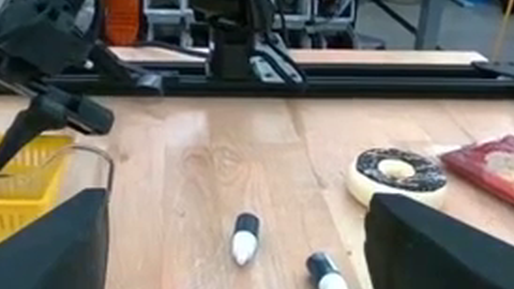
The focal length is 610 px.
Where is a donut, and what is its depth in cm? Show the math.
Position in the image: (387, 169)
Edge pixels: (347, 177), (445, 177)
Size in pixels = 445 - 347 = 98 px
Real size ≈ 8.1 cm
Distance from the camera = focal length * real size / size in pixels = 610 * 8.1 / 98 = 50.4 cm
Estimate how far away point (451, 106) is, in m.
0.714
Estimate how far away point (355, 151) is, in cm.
61.0
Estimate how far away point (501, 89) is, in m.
0.734
